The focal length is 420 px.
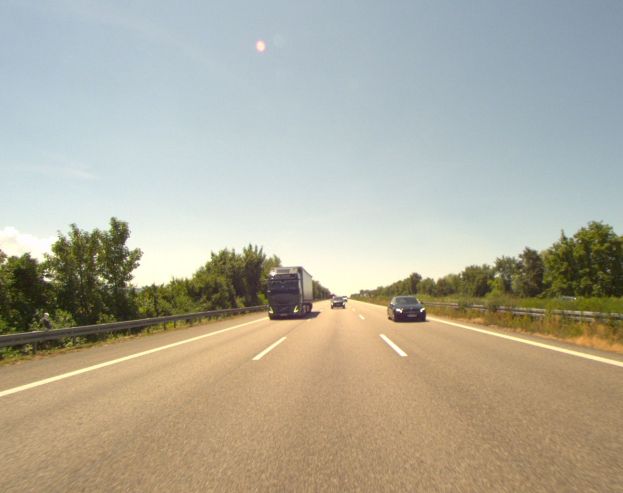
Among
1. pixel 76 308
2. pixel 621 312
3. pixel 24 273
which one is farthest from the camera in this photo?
pixel 76 308

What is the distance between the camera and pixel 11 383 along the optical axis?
9.41 m

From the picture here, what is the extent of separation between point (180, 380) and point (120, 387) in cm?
112

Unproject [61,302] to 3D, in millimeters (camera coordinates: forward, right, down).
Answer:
(20385, -11727, 2732)

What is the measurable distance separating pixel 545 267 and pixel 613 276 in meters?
21.0

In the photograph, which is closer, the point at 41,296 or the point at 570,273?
the point at 41,296

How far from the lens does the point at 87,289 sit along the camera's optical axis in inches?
866

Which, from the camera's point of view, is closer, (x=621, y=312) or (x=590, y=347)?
(x=590, y=347)

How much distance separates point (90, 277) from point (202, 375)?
16.0m

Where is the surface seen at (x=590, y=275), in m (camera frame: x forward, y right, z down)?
(50.00, 34.81, 3.67)

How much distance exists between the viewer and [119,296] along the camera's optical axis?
82.8ft

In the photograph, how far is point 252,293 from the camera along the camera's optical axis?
2245 inches

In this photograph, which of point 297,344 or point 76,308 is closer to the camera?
point 297,344

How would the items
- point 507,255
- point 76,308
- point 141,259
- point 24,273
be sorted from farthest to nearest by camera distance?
point 507,255 → point 141,259 → point 76,308 → point 24,273

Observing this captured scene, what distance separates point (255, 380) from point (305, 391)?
1.61 metres

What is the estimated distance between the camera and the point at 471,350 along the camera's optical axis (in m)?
11.2

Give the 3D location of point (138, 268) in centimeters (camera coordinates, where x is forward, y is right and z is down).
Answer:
(2597, -1034, 148)

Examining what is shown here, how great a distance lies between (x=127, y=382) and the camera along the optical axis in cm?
870

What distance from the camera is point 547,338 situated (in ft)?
43.4

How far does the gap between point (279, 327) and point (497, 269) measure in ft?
203

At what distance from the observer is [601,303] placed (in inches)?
493

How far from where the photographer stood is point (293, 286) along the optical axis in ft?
106

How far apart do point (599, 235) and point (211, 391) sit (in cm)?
5487
